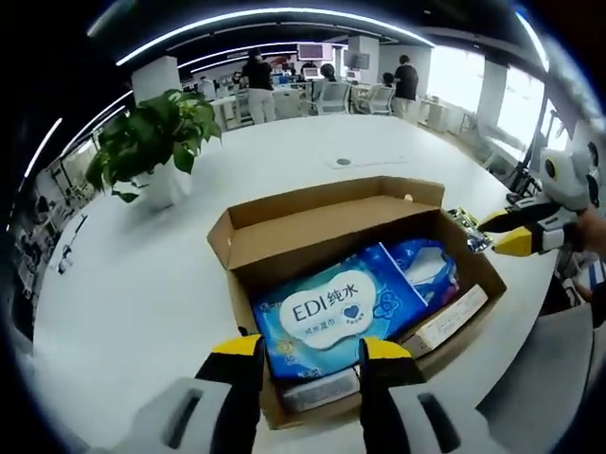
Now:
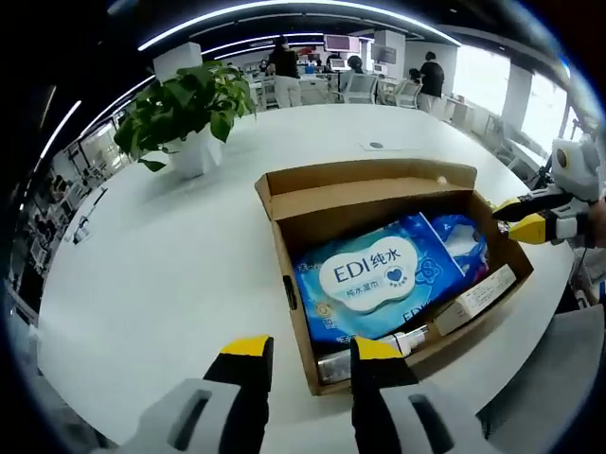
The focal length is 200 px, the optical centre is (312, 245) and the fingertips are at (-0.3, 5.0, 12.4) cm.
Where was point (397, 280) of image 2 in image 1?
[354, 316]
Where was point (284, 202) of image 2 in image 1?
[246, 240]
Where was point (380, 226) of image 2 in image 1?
[337, 261]
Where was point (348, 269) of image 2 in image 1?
[306, 307]
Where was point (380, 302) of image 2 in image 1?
[337, 339]
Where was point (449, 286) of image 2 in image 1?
[409, 318]
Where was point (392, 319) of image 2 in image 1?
[350, 353]
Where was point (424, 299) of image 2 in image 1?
[382, 334]
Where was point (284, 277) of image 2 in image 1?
[239, 328]
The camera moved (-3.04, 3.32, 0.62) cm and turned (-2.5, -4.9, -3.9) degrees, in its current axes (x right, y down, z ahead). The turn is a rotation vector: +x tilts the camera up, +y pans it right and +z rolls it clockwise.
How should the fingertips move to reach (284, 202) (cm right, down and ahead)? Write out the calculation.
Match in image 1: (246, 240)
Lens distortion: small
With the camera's turn undone = (246, 240) rotated by (2.5, 4.9, 3.9) degrees = (265, 228)
Disparity in y = 228 − 202 = 26 px
Pixels from centre = 228 − 245 = -17 px
Depth = (focal length × move down − pixels from centre × move ahead) ÷ disparity = (200 × 3.32 − (-17) × 0.62) ÷ 26 = (664 − (-10.54)) ÷ 26 = 674.54 ÷ 26 = 25.9 cm
Right of the camera ≈ -3.7 cm
Down from the camera ≈ -5.7 cm
From the fingertips = (right, down, depth) − fingertips = (-3.7, -5.7, 25.9) − (-0.3, 5.0, 12.4) = (-3.4, -10.7, 13.5) cm
Would closing now pinch that exact spot? no
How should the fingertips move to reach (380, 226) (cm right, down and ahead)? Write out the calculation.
Match in image 1: (337, 261)
Lens distortion: small
With the camera's turn undone = (337, 261) rotated by (2.5, 4.9, 3.9) degrees = (354, 255)
Disparity in y = 255 − 226 = 29 px
Pixels from centre = 255 − 245 = 10 px
Depth = (focal length × move down − pixels from centre × move ahead) ÷ disparity = (200 × 3.32 − 10 × 0.62) ÷ 29 = (664 − 6.2) ÷ 29 = 657.8 ÷ 29 = 22.7 cm
Right of the camera ≈ 8.0 cm
Down from the camera ≈ -2.3 cm
From the fingertips = (right, down, depth) − fingertips = (8.0, -2.3, 22.7) − (-0.3, 5.0, 12.4) = (8.3, -7.3, 10.3) cm
Would closing now pinch that exact spot? no
